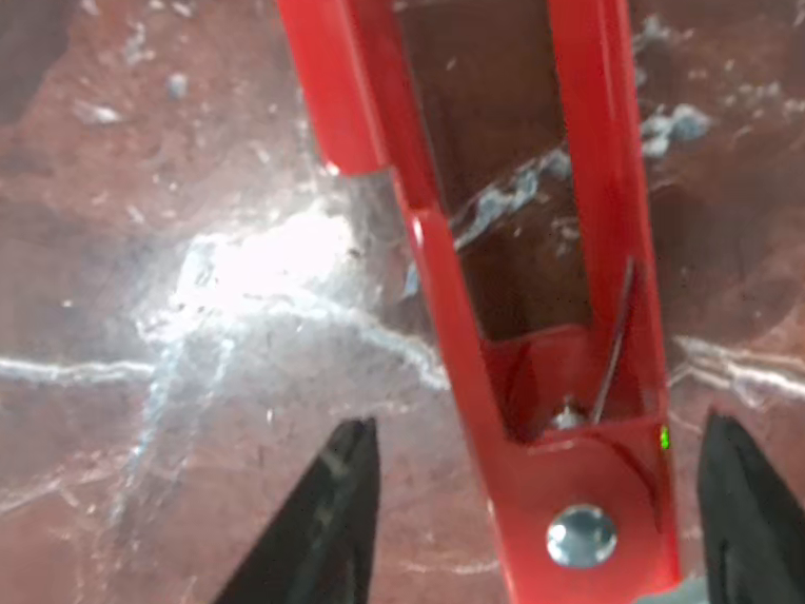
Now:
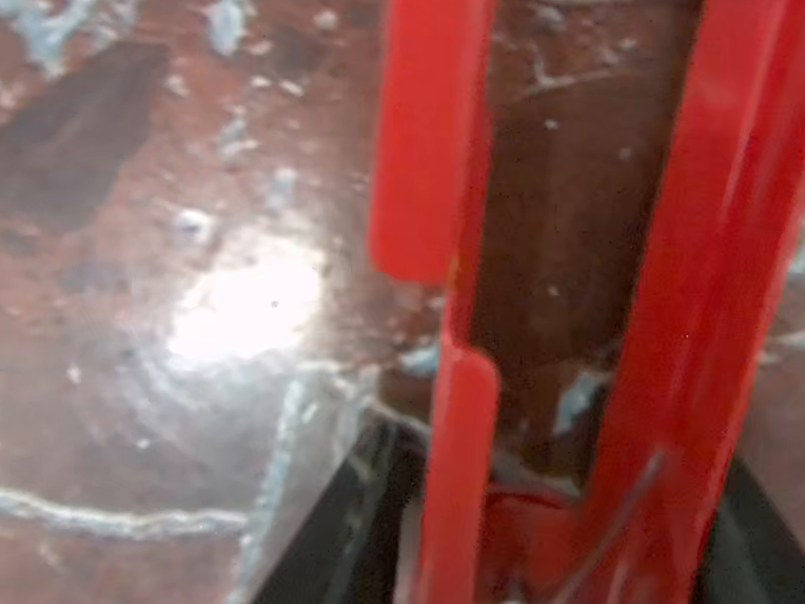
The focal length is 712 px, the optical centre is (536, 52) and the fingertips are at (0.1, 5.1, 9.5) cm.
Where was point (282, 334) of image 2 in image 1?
[180, 212]
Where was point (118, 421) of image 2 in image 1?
[46, 284]
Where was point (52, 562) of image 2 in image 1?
out of view
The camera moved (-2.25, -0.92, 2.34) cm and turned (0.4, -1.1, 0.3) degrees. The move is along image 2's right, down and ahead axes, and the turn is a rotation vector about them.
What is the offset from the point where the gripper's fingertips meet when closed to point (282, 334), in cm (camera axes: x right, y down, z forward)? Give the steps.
Same point in image 1: (180, 212)
Lens distortion: small
With the camera's turn undone = (180, 212) rotated by (-0.4, 1.1, -0.3) degrees = (197, 218)
Disparity in y = 218 − 334 = -116 px
Pixels from centre = 218 − 52 = 166 px
Depth = (focal length × move down − pixels from centre × move ahead) / disparity = (712 × (-0.92) − 166 × 2.34) / (-116) = (-655.04 − 388.44) / (-116) = -1043.48 / (-116) = 9.0 cm
Right of the camera ≈ -3.2 cm
Down from the camera ≈ 3.3 cm
From the fingertips = (right, down, depth) − fingertips = (-3.2, 3.3, 9.0) − (0.1, 5.1, 9.5) = (-3.3, -1.8, -0.5) cm
Between the fingers? maybe
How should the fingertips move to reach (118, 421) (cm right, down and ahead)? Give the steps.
Same point in image 1: (46, 284)
Lens distortion: small
With the camera's turn undone = (46, 284) rotated by (-0.4, 1.1, -0.3) degrees = (66, 289)
Disparity in y = 289 − 421 = -132 px
Pixels from centre = 289 − 52 = 237 px
Depth = (focal length × move down − pixels from centre × move ahead) / disparity = (712 × (-0.92) − 237 × 2.34) / (-132) = (-655.04 − 554.58) / (-132) = -1209.62 / (-132) = 9.2 cm
Right of the camera ≈ -5.4 cm
Down from the camera ≈ 4.4 cm
From the fingertips = (right, down, depth) − fingertips = (-5.4, 4.4, 9.2) − (0.1, 5.1, 9.5) = (-5.5, -0.7, -0.3) cm
Between the fingers? no
